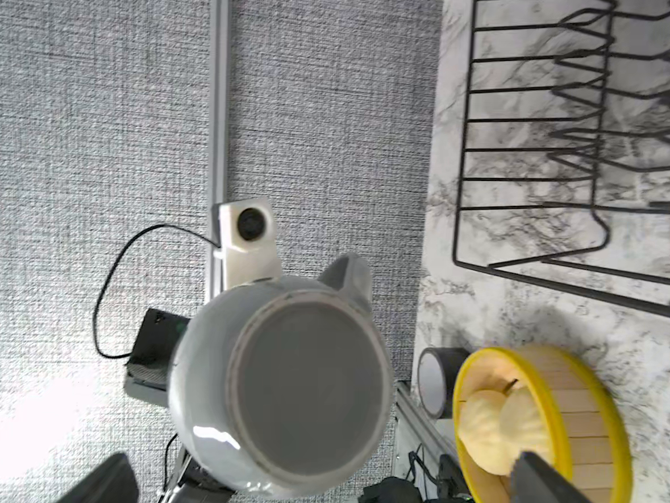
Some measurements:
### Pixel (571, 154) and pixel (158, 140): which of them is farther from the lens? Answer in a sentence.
Pixel (158, 140) sits farther back.

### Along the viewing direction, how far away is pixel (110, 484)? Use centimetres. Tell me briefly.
Maybe 8.2 cm.

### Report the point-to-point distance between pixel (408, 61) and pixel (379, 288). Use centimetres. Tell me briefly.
approx 42.0 cm

